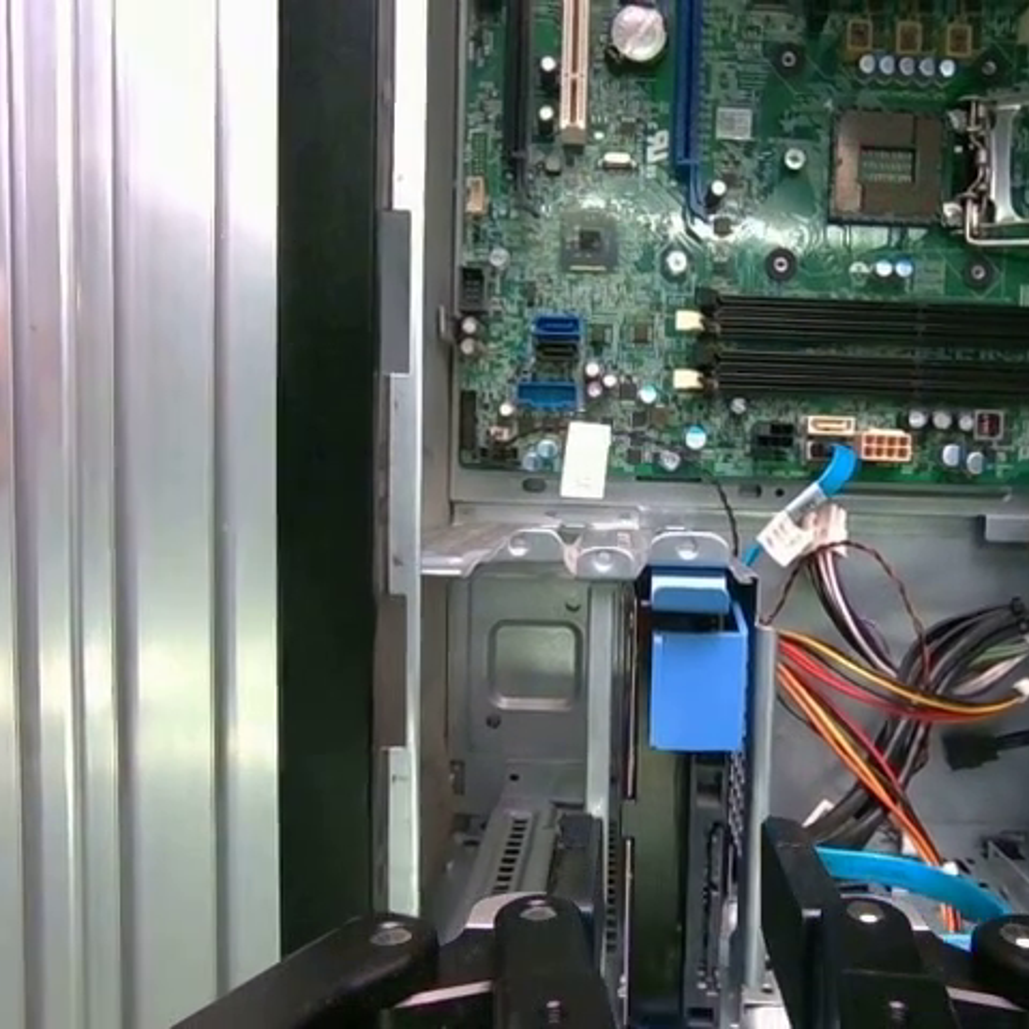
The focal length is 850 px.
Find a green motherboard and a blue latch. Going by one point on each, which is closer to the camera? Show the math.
Green motherboard: pixel (627, 230), depth ≈ 31.4 cm
Blue latch: pixel (699, 669), depth ≈ 18.4 cm
Depths: 18.4 < 31.4
Closer to the camera: blue latch
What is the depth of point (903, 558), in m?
0.336
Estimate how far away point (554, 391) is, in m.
0.315
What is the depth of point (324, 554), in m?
0.165
